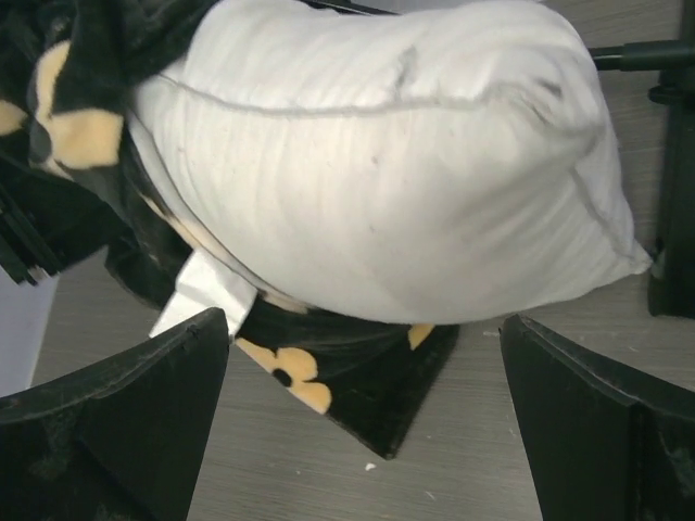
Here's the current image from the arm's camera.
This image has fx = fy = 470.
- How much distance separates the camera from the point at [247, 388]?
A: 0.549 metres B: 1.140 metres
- A
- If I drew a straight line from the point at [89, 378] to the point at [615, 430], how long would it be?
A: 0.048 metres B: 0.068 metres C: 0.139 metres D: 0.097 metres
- D
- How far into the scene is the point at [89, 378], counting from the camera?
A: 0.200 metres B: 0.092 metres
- B
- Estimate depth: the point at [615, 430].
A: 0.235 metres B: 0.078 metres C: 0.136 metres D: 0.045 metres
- B
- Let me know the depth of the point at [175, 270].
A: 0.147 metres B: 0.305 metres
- B
